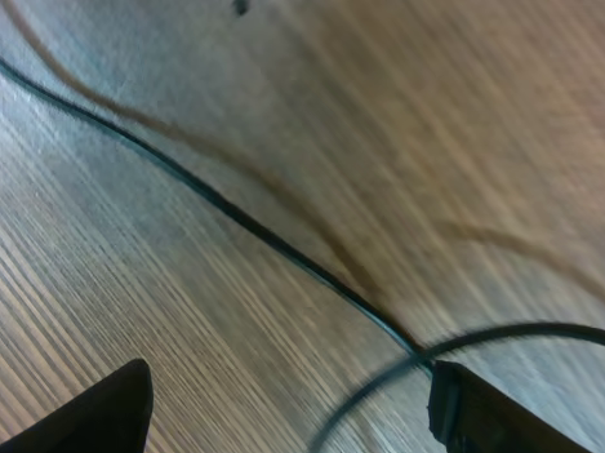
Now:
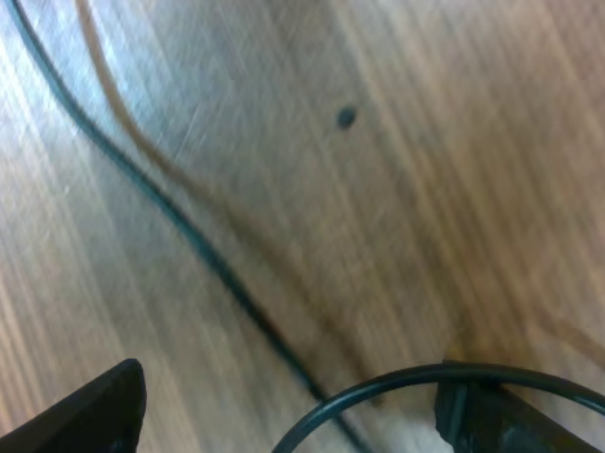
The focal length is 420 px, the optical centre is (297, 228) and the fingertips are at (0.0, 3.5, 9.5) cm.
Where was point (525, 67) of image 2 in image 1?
out of view
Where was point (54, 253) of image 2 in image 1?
[47, 208]
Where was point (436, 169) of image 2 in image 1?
[327, 24]
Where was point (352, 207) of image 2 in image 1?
[269, 81]
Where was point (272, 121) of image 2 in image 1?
[184, 30]
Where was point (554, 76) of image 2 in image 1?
out of view
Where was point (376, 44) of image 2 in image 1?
out of view
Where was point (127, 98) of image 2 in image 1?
[61, 54]
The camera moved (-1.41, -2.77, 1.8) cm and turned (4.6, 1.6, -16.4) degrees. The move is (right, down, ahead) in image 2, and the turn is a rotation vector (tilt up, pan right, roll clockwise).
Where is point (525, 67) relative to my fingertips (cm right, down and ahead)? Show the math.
Same point in image 1: out of view, so can't triangulate
Estimated depth ≈ 9.2 cm
Right of the camera = (x - centre x) · depth / focal length = (525 - 297) · 9.2 / 420 = 5.0 cm
Down from the camera = (y - centre y) · depth / focal length = (67 - 228) · 9.2 / 420 = -3.5 cm
From the fingertips = (right, down, depth) - fingertips = (5.0, -3.5, 9.2) - (0.0, 3.5, 9.5) = (5.0, -7.0, -0.3) cm
Between the fingers? no
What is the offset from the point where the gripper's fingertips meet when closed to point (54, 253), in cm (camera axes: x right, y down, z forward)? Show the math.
Same point in image 1: (47, 208)
Lens distortion: small
Without the rotation = (47, 208) rotated by (-4.6, -1.6, 16.4) degrees = (44, 169)
Disparity in y = 169 - 253 = -84 px
Pixels from centre = 169 - 228 = -59 px
Depth = (focal length · move down - pixels from centre · move ahead) / disparity = (420 · (-2.77) - (-59) · 1.8) / (-84) = (-1163.4 - (-106.2)) / (-84) = -1057.2 / (-84) = 12.6 cm
Right of the camera = (x - centre x) · depth / focal length = (54 - 297) · 12.6 / 420 = -7.3 cm
Down from the camera = (y - centre y) · depth / focal length = (253 - 228) · 12.6 / 420 = 0.8 cm
From the fingertips = (right, down, depth) - fingertips = (-7.3, 0.8, 12.6) - (0.0, 3.5, 9.5) = (-7.3, -2.7, 3.1) cm
Between the fingers? no
